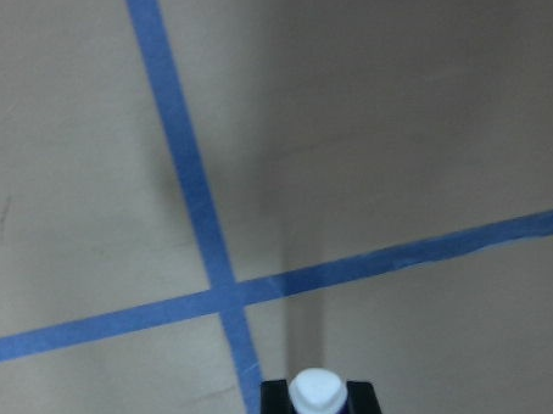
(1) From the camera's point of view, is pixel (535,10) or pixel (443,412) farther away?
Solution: Pixel (443,412)
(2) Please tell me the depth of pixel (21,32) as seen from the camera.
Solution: 0.188 m
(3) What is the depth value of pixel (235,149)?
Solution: 0.202 m
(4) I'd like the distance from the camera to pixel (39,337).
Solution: 0.219 m
